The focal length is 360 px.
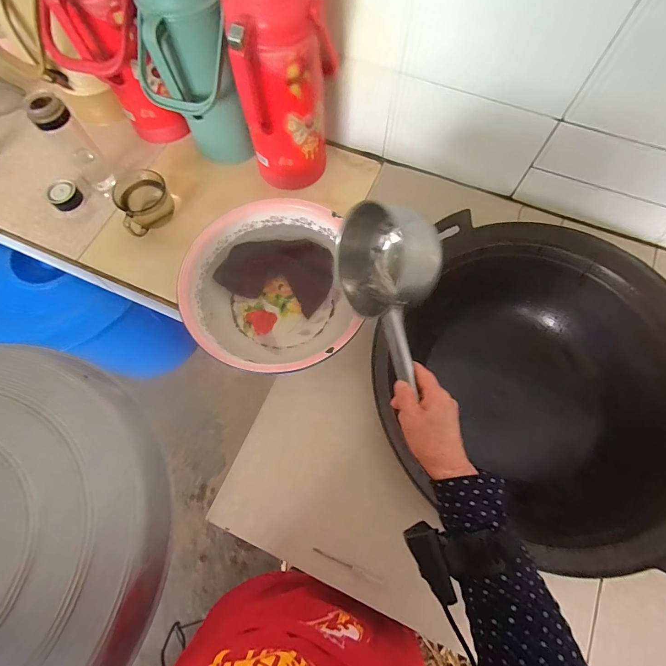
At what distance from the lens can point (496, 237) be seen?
0.713m

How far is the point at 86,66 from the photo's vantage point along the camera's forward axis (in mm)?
678

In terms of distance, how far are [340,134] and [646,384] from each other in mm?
789

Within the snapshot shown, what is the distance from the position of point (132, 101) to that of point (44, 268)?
47.6cm

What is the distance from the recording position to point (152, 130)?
33.49 inches

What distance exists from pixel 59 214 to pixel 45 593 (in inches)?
29.42

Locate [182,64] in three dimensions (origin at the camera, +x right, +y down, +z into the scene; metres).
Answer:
(-0.268, -0.477, 0.640)

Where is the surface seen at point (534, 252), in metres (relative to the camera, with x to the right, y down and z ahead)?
(0.408, -0.163, 0.733)

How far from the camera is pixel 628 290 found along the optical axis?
2.309 feet

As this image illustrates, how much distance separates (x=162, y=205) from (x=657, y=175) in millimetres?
948

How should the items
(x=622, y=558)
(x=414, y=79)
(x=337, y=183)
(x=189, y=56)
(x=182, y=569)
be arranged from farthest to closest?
1. (x=182, y=569)
2. (x=337, y=183)
3. (x=414, y=79)
4. (x=189, y=56)
5. (x=622, y=558)

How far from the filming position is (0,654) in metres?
0.364

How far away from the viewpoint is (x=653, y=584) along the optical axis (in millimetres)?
538

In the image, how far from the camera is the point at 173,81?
0.643 m

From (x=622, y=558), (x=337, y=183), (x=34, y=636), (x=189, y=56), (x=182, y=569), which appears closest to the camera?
(x=34, y=636)

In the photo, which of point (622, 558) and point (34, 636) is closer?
point (34, 636)

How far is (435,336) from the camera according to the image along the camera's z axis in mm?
790

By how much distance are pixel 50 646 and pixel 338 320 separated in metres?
0.568

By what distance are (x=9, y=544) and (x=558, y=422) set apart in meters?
0.936

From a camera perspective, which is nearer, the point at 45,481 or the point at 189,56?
the point at 45,481

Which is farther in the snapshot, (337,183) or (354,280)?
(337,183)

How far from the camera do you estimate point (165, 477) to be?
51.4cm

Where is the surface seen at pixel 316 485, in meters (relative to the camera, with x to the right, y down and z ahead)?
(-0.030, 0.262, 0.609)
